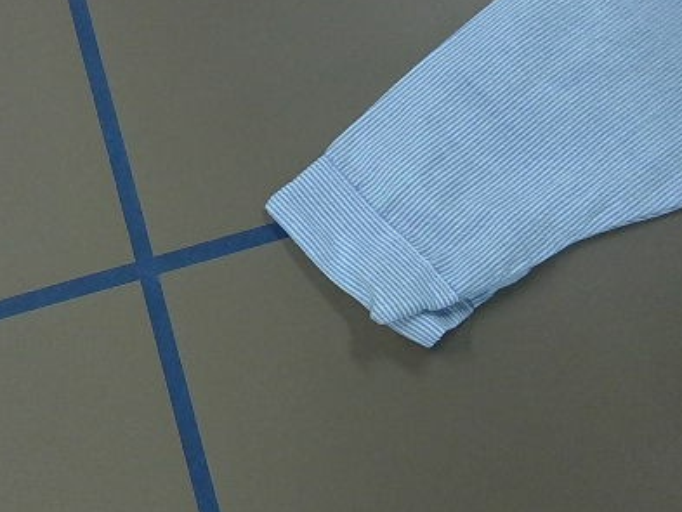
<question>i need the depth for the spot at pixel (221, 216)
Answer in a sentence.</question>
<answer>The camera is separated from the spot at pixel (221, 216) by 16.9 in.</answer>
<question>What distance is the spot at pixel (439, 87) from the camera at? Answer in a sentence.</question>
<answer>The spot at pixel (439, 87) has a depth from the camera of 17.7 in.</answer>
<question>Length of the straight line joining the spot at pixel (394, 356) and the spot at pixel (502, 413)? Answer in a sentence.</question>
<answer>The real-world distance between the spot at pixel (394, 356) and the spot at pixel (502, 413) is approximately 2.4 in.</answer>
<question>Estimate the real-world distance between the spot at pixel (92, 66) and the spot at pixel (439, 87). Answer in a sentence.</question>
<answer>The estimated distance from the spot at pixel (439, 87) to the spot at pixel (92, 66) is 7.6 in.</answer>
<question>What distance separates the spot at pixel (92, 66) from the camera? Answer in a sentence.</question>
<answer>The distance between the lens and the spot at pixel (92, 66) is 17.4 in.</answer>
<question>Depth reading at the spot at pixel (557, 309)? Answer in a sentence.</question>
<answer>The spot at pixel (557, 309) lies at roughly 17.1 in from the camera.</answer>
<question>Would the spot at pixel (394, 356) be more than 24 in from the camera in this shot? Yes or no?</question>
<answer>no</answer>
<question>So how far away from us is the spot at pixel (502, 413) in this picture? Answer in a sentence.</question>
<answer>Relative to the camera, the spot at pixel (502, 413) sits at a depth of 16.5 in.</answer>
